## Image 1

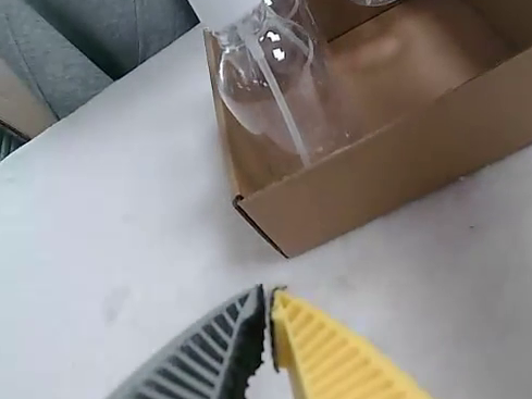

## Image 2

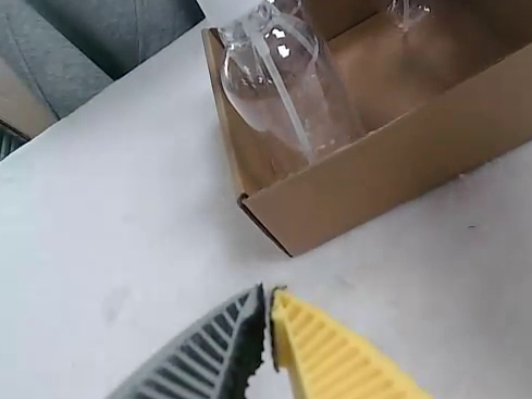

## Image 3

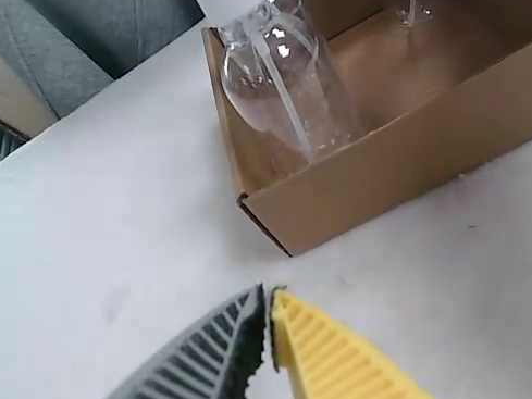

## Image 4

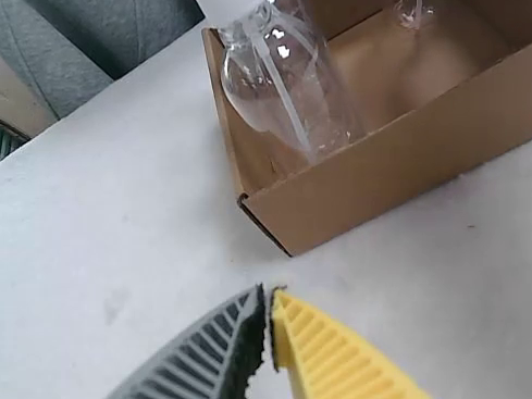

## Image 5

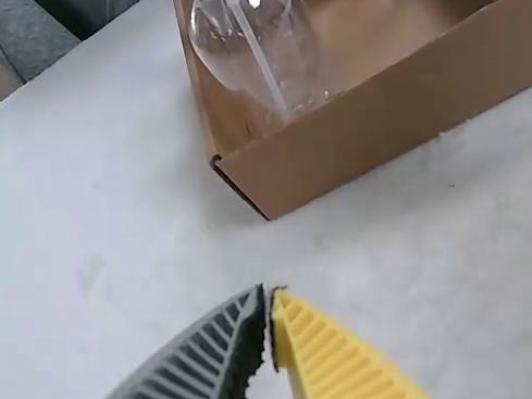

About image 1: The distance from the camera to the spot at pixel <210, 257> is 28 centimetres.
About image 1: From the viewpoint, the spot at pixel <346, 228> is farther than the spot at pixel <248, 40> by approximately 5 centimetres.
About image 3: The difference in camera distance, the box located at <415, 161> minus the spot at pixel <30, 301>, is -12 centimetres.
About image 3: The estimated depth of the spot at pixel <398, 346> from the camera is 19 centimetres.
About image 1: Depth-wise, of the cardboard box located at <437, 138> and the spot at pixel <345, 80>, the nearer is the cardboard box located at <437, 138>.
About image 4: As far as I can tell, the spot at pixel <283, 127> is 22 centimetres from the camera.
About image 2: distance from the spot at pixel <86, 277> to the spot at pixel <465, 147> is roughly 24 centimetres
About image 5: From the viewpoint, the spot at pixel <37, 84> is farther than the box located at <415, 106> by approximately 25 centimetres.
